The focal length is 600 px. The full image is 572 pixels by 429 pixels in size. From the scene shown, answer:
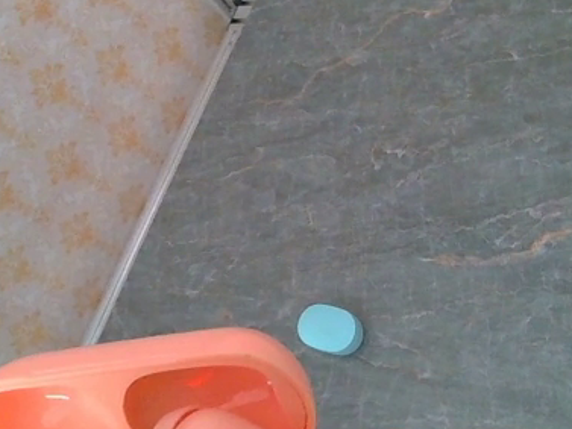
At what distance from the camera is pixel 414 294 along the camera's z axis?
524 mm

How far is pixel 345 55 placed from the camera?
2.247 ft

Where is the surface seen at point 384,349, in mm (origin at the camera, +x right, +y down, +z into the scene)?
(86, 118, 519)

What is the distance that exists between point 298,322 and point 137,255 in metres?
0.261

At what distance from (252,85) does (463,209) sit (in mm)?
332

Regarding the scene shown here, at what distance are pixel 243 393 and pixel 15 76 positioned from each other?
68.4 centimetres

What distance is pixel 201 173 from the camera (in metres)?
0.735

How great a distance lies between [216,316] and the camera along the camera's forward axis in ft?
2.074

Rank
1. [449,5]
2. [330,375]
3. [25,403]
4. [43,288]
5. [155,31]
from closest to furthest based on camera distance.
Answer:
[25,403]
[330,375]
[449,5]
[43,288]
[155,31]

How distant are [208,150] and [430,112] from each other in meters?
0.283

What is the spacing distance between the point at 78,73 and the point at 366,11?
1.166 feet

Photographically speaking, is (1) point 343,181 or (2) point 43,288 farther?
(2) point 43,288

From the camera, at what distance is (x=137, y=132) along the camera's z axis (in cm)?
81.3

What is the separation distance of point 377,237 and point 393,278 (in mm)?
46

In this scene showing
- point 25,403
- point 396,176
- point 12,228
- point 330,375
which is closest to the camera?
point 25,403

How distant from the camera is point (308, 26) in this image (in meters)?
0.735

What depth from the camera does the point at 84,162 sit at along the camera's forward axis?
2.489 ft

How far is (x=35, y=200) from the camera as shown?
716mm

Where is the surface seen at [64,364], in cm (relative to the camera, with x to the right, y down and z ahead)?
(-3.4, 2.3, 8.9)

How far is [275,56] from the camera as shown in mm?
746

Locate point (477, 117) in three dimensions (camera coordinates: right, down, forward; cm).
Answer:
(17.8, -9.0, 56.3)

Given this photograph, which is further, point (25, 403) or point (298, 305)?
point (298, 305)

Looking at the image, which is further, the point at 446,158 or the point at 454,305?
the point at 446,158
